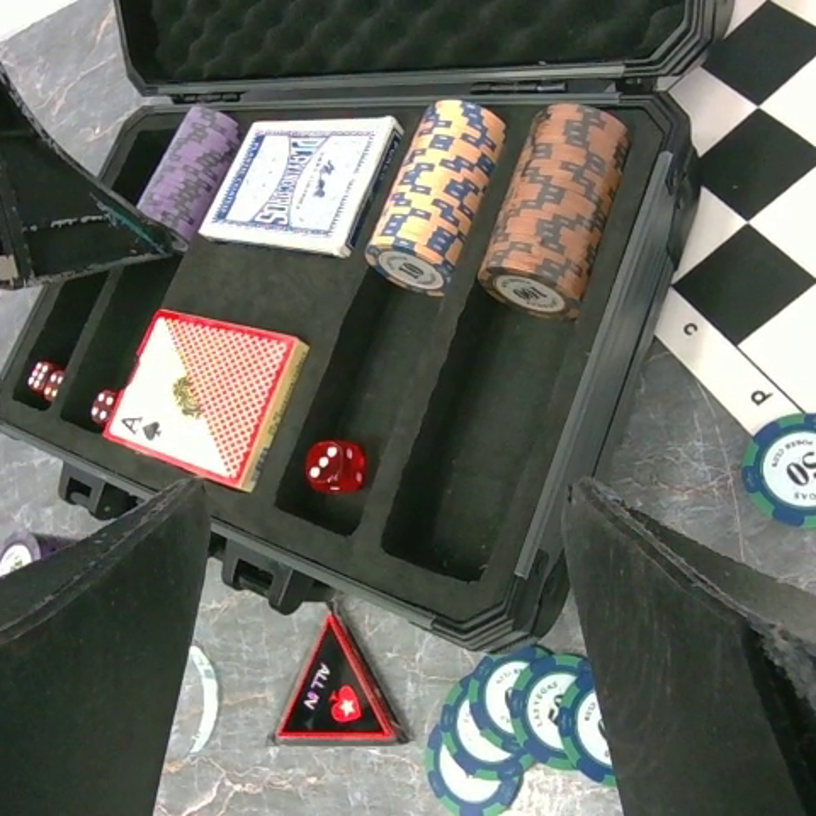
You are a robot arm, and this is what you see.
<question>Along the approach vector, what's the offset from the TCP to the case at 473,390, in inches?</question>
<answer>Roughly 4.1 inches.</answer>
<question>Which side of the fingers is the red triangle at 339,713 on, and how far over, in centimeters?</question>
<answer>2.1 centimeters left to line up with the red triangle at 339,713.</answer>
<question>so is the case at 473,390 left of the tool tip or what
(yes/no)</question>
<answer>no</answer>
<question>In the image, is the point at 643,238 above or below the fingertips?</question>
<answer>The point at 643,238 appears above the fingertips in the image.</answer>
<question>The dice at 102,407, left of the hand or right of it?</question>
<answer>Pretty sure it's left.</answer>
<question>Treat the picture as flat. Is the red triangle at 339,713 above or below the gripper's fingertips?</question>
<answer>The red triangle at 339,713 appears below the gripper's fingertips in the picture.</answer>
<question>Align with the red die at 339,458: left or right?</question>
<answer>Left, I think.</answer>
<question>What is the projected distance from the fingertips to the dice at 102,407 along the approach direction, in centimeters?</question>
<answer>Roughly 15.1 centimeters.</answer>
